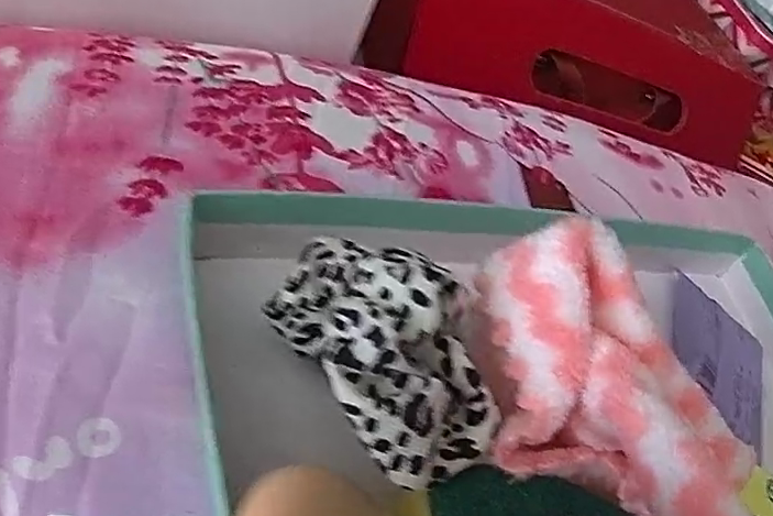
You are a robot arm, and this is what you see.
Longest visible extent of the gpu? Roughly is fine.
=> No gpu in view, so I can't say.
